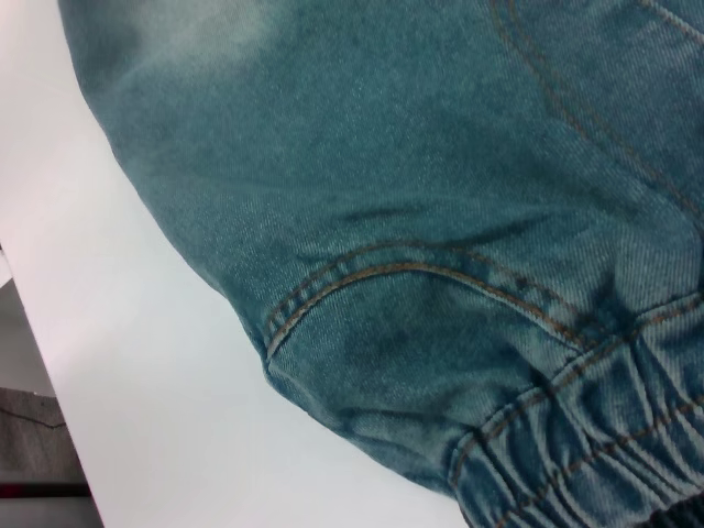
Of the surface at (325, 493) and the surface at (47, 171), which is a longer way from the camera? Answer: The surface at (47, 171).
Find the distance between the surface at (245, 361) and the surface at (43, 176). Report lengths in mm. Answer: ~171 millimetres.
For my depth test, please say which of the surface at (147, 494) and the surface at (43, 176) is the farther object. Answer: The surface at (43, 176).
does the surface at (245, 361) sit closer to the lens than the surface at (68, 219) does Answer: Yes.
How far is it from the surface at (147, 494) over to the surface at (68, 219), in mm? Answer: ~149 millimetres.
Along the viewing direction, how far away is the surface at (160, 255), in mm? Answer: ~316 millimetres.
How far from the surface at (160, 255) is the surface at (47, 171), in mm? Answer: ~98 millimetres.
